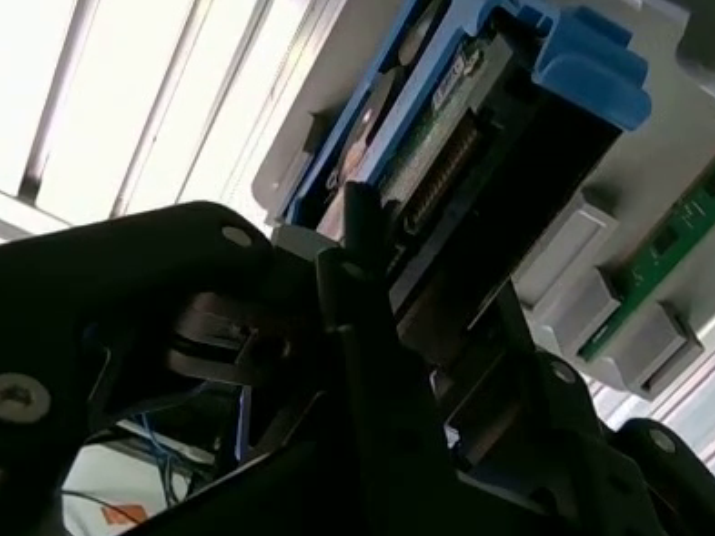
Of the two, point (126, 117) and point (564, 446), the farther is point (126, 117).
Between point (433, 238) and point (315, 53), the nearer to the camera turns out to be point (433, 238).
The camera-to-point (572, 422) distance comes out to 11 centimetres.
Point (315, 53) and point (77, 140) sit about 11 centimetres from each other.
